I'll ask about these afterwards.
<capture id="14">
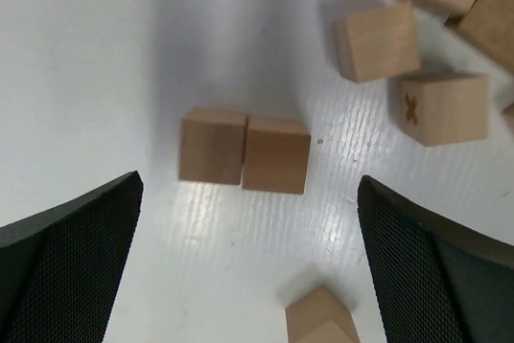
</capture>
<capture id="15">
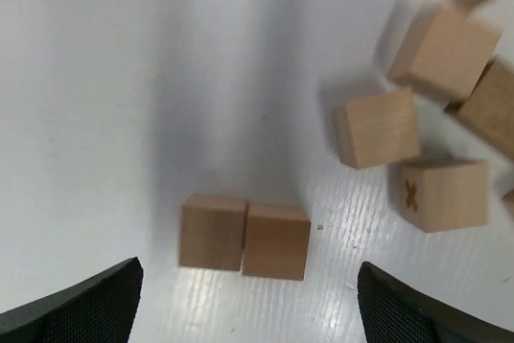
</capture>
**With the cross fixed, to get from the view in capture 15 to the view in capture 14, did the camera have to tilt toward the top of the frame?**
no

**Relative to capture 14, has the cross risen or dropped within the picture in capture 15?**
dropped

